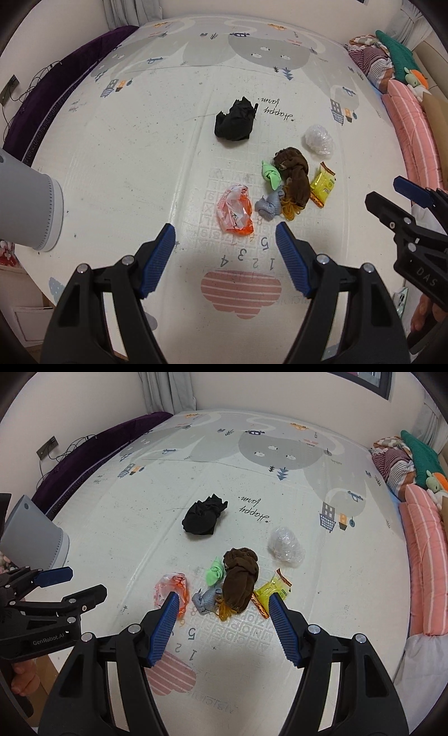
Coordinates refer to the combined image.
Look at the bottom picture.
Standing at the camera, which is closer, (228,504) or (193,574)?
(193,574)

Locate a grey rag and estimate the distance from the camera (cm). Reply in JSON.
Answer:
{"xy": [205, 598], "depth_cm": 32.2}

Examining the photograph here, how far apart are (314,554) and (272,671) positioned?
0.281m

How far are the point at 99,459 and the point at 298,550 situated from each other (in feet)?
3.832

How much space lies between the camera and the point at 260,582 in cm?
35.8

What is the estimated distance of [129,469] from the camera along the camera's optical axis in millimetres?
626

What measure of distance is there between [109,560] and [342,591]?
612 mm

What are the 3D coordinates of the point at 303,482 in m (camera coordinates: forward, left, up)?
(0.494, -0.262, 0.228)

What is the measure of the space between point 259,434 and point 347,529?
0.630m

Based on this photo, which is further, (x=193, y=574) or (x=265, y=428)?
(x=265, y=428)

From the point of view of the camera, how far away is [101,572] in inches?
15.58

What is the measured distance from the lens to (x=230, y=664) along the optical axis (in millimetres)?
282

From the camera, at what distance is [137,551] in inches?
16.41

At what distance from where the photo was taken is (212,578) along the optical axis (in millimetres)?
327

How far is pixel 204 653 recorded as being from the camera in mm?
295

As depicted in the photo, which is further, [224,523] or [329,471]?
[329,471]

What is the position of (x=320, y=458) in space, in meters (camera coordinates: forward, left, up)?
(0.586, -0.417, 0.406)

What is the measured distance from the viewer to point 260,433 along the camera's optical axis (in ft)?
2.362
